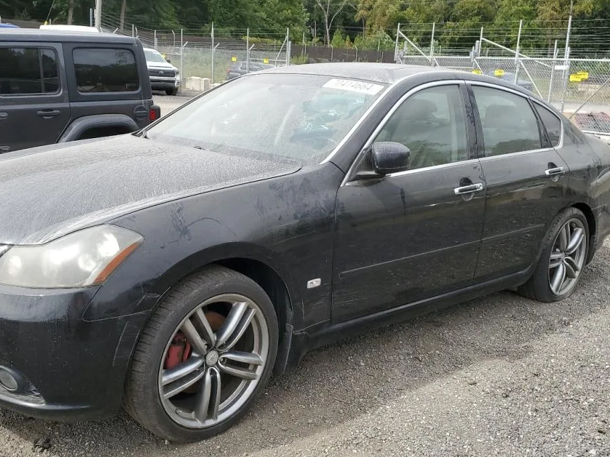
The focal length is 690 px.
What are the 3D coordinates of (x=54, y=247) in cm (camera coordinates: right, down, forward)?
(-97, 7, 260)

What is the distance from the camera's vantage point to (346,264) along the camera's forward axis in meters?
3.46

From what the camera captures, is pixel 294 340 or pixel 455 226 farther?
pixel 455 226

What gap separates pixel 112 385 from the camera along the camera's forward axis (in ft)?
8.73

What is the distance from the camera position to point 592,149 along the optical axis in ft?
17.7

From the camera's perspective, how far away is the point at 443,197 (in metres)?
3.93

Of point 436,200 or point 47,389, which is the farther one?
point 436,200

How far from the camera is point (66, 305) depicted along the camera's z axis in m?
2.52

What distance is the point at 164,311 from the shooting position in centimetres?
274

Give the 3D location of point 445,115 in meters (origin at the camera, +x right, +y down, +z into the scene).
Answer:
(0.83, -0.67, 4.16)

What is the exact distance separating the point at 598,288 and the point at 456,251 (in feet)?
6.93

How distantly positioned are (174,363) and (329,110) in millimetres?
1690

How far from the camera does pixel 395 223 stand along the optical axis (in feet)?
12.0

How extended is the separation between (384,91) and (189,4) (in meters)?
72.8

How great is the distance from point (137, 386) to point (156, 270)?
480mm

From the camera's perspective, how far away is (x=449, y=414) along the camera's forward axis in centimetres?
345

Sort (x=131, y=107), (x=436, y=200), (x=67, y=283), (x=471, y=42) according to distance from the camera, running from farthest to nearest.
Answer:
1. (x=471, y=42)
2. (x=131, y=107)
3. (x=436, y=200)
4. (x=67, y=283)

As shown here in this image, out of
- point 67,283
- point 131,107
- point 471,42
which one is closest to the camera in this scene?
point 67,283

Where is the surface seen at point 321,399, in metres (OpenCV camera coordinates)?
(0.08, 0.87, 3.50)

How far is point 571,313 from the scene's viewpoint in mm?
5018

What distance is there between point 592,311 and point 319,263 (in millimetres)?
2696

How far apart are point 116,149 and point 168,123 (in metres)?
0.64

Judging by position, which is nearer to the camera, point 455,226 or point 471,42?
point 455,226
